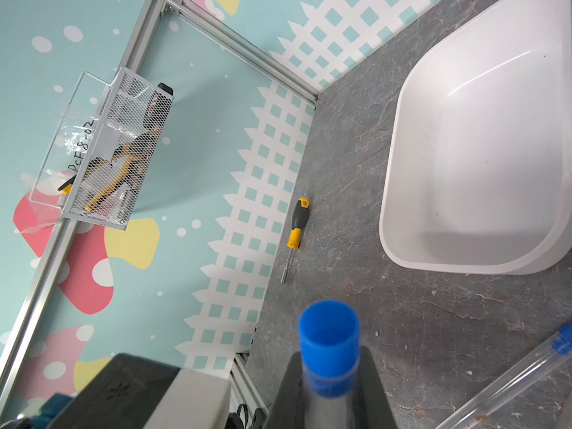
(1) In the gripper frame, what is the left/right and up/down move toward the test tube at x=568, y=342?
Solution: Shift 17.6 centimeters right and 6.7 centimeters down.
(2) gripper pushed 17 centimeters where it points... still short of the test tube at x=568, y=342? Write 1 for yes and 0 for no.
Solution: 0
